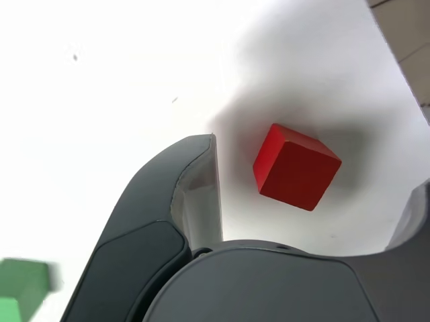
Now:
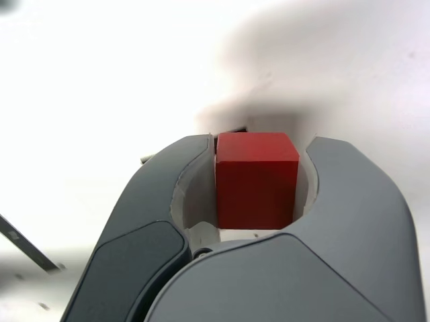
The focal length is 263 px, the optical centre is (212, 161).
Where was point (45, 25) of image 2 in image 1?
hidden
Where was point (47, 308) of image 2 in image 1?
out of view
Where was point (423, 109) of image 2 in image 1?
hidden
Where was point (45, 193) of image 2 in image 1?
out of view
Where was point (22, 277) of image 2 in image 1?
out of view
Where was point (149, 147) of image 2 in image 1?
out of view
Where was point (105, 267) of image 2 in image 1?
on the gripper
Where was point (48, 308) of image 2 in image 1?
out of view
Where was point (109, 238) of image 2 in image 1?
on the gripper
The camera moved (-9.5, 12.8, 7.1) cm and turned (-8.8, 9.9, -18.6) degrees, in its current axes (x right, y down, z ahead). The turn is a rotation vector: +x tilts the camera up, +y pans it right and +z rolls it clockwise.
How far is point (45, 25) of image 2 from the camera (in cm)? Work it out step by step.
In image 1: hidden, so can't triangulate
Depth by eye ≈ 17.5 cm
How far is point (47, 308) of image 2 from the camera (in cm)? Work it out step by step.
In image 1: out of view, so can't triangulate
Depth by eye ≈ 36.6 cm
